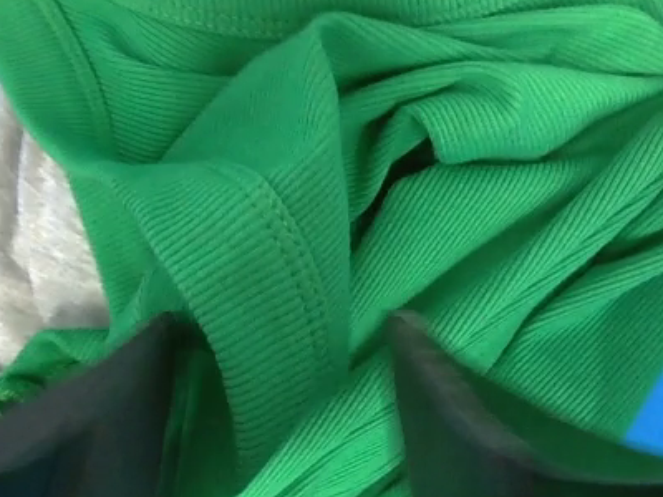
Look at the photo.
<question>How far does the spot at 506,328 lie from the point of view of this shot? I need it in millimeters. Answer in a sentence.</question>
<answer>In this image, the depth of the spot at 506,328 is roughly 178 mm.</answer>
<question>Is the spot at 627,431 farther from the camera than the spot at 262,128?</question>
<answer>yes</answer>
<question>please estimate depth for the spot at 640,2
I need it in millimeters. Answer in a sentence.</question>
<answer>The distance between the camera and the spot at 640,2 comes out to 163 mm.</answer>
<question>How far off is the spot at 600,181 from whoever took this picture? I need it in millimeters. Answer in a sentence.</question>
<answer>The spot at 600,181 sits 167 mm from the camera.</answer>
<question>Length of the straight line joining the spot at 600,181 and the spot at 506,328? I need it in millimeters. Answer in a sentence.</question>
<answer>The distance separating the spot at 600,181 and the spot at 506,328 is roughly 45 mm.</answer>
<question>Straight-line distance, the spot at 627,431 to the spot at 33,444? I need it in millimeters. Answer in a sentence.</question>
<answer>Measured in 3D, the distance from the spot at 627,431 to the spot at 33,444 is 163 mm.</answer>
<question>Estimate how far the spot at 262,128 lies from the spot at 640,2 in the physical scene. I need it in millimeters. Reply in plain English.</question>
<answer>Straight-line distance, the spot at 640,2 to the spot at 262,128: 103 mm.</answer>
